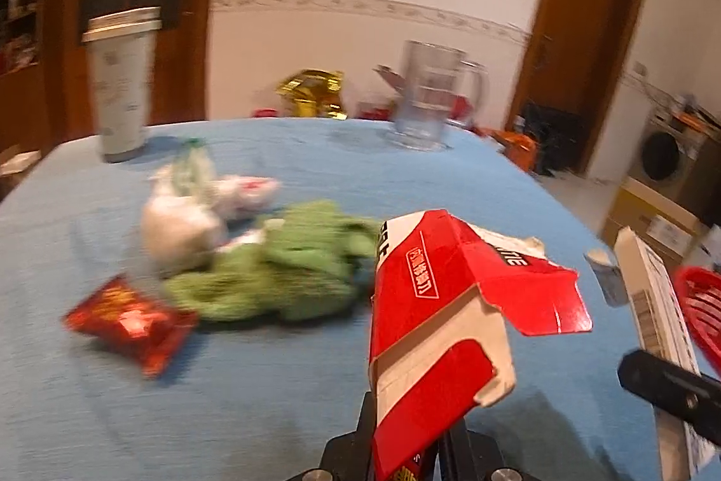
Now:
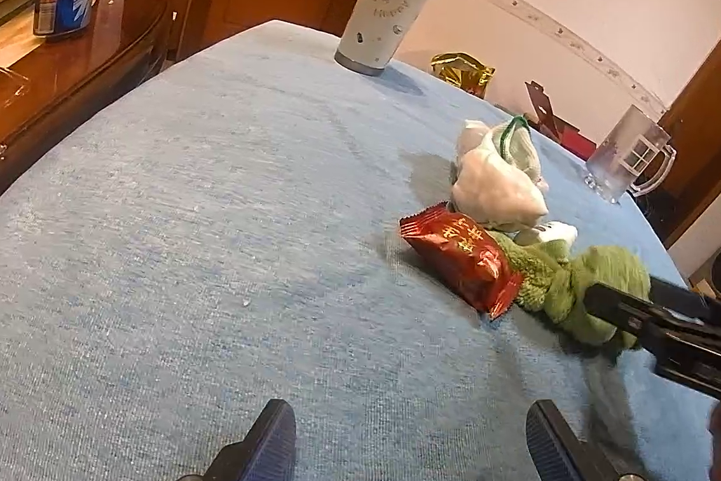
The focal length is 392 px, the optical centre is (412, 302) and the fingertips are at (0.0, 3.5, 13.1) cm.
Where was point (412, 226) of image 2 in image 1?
[74, 317]
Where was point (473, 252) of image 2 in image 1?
[117, 318]
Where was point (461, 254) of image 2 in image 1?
[112, 326]
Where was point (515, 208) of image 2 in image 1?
[173, 243]
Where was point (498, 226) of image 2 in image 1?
[179, 267]
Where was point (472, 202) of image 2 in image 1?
[152, 256]
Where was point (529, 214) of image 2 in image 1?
[194, 241]
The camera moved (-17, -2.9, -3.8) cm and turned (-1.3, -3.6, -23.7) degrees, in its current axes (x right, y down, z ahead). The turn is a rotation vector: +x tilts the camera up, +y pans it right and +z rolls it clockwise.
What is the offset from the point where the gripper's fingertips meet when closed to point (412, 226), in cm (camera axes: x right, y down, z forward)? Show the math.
Match in image 1: (74, 317)
Lens distortion: too large to triangulate
Depth: about 21.0 cm
Right of the camera = (x - centre x) * depth / focal length = (412 - 412) * 21.0 / 392 = 0.0 cm
Down from the camera = (y - centre y) * depth / focal length = (226 - 302) * 21.0 / 392 = -4.1 cm
Offset = (right, down, depth) - fingertips = (0.0, -4.1, 21.0) - (0.0, 3.5, 13.1) = (0.0, -7.6, 7.9) cm
Is that point where the fingertips would close? no
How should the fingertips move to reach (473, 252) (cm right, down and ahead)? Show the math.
Match in image 1: (117, 318)
Lens distortion: too large to triangulate
Depth: about 21.2 cm
Right of the camera = (x - centre x) * depth / focal length = (473 - 412) * 21.2 / 392 = 3.3 cm
Down from the camera = (y - centre y) * depth / focal length = (252 - 302) * 21.2 / 392 = -2.7 cm
Offset = (right, down, depth) - fingertips = (3.3, -2.7, 21.2) - (0.0, 3.5, 13.1) = (3.3, -6.2, 8.1) cm
Is that point where the fingertips would close? no
